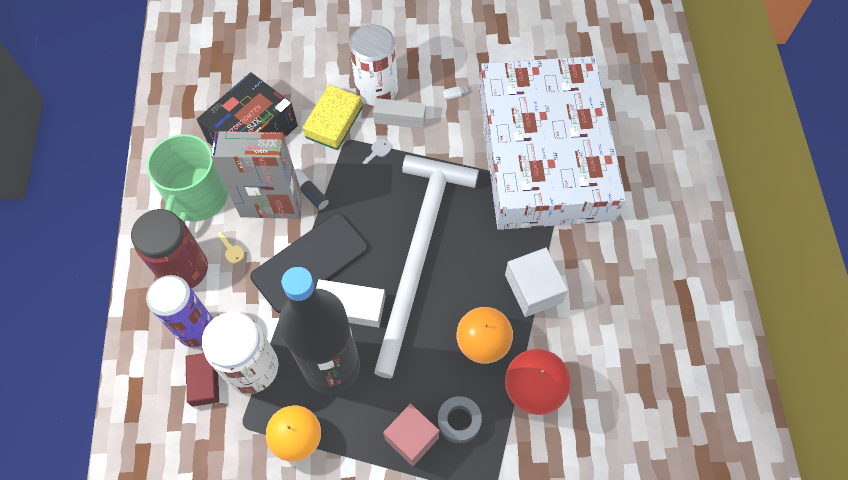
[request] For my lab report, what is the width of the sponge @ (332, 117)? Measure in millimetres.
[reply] 63
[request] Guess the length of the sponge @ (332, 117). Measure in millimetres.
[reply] 93
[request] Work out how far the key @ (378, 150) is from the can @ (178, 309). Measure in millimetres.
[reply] 399
